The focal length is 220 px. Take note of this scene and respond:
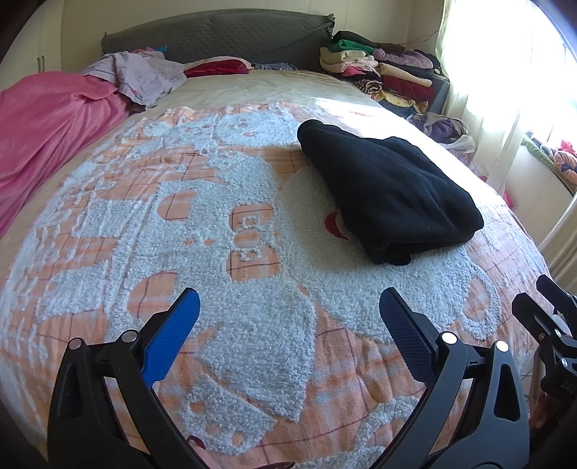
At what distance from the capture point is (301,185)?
288 mm

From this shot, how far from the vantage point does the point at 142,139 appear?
14.71 inches

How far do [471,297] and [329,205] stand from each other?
0.691 ft

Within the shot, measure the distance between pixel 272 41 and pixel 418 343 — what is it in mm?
2102

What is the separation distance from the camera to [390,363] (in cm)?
13.6

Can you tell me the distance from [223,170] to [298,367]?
10.31 inches

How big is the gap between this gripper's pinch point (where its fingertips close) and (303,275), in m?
0.057

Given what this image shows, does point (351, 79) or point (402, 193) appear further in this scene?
point (351, 79)

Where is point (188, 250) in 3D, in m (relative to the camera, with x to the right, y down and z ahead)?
(-0.095, 0.020, 0.197)

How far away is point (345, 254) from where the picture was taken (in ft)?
0.687

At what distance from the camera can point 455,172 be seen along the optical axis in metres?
0.415

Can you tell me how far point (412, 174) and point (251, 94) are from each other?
2.251ft

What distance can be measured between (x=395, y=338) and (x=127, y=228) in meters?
0.268

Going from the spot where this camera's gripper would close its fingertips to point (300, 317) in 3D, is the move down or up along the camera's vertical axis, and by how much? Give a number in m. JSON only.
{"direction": "down", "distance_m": 0.029}

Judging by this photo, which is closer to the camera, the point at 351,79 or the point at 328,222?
the point at 328,222

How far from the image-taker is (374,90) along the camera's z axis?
1293mm

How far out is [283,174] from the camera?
0.304 m

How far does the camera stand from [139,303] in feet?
0.483

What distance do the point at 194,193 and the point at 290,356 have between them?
8.44 inches

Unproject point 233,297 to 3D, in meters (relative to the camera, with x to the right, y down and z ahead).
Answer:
(-0.042, 0.051, 0.163)

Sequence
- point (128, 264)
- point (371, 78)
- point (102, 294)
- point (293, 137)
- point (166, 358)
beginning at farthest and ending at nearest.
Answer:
point (371, 78)
point (293, 137)
point (128, 264)
point (102, 294)
point (166, 358)

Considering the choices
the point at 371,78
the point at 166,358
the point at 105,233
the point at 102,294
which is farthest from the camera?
the point at 371,78

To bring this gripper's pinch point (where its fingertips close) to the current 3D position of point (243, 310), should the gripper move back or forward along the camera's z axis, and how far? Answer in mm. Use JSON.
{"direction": "forward", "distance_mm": 24}

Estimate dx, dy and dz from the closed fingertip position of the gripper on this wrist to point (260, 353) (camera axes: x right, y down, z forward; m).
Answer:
(-0.018, 0.049, 0.004)

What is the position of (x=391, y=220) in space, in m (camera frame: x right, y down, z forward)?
(0.093, -0.009, 0.185)

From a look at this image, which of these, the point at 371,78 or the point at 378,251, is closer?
the point at 378,251

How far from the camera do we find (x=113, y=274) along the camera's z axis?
0.164 m
